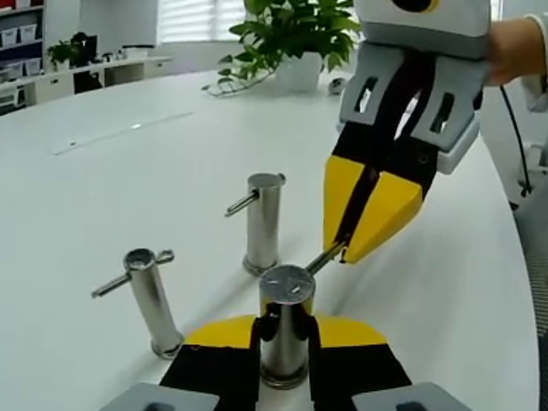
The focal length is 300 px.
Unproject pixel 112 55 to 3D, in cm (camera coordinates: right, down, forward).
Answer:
(-203.8, -182.7, 299.0)

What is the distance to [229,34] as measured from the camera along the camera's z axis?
2.89 metres

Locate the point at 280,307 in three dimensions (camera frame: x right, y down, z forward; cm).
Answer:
(0.2, 3.7, 10.3)

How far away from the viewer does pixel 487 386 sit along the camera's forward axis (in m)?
0.11

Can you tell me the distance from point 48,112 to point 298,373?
32.78 inches

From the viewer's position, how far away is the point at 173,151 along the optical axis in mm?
380

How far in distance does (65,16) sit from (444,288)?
221.82 inches

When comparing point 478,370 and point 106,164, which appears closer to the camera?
point 478,370

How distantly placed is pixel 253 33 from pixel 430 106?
0.75 m

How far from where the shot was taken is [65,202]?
24.9 cm

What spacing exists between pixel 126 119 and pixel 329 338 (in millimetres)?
565

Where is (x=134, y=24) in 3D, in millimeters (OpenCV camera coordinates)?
(-2207, -2781, 3678)

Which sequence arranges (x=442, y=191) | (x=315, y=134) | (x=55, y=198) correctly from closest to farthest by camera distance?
(x=55, y=198) < (x=442, y=191) < (x=315, y=134)

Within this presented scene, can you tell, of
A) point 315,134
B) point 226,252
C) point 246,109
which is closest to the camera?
point 226,252

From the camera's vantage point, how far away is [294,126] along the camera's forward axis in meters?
0.52

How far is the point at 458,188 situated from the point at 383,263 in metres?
0.21

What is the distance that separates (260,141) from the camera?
43.0cm

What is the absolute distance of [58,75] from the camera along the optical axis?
6.543 feet

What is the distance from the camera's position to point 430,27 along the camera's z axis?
0.12 m

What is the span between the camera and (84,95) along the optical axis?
784 mm

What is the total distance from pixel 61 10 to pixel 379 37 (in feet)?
18.18

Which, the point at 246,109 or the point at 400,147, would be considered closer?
the point at 400,147

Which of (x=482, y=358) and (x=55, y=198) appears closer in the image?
(x=482, y=358)
